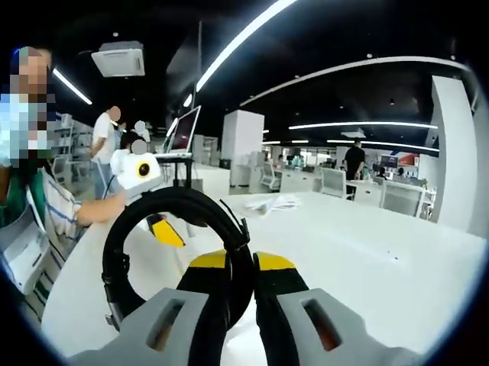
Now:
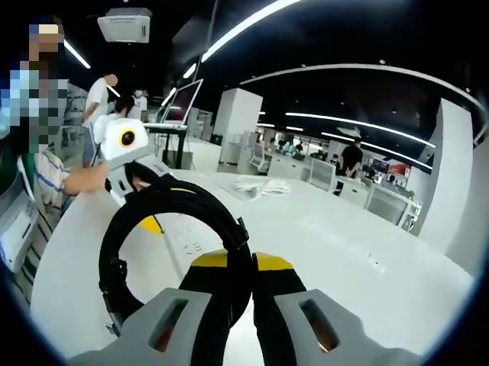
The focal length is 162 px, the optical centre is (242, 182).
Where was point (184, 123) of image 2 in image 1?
[189, 151]
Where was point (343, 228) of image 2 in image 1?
[357, 230]
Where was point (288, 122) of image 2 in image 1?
[292, 136]
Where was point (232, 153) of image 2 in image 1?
[242, 175]
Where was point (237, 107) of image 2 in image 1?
[240, 129]
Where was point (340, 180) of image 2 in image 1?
[351, 184]
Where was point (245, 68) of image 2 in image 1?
[241, 89]
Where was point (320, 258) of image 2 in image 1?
[334, 262]
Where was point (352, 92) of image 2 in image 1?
[348, 94]
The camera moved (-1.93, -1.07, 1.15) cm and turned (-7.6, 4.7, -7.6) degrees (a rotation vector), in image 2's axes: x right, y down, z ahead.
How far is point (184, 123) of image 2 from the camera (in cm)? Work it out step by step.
Match in image 1: (189, 151)
Lens distortion: too large to triangulate
Depth ~ 68.6 cm
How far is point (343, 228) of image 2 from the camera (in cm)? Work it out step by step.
Match in image 1: (357, 230)
Lens distortion: too large to triangulate
Depth ~ 44.0 cm
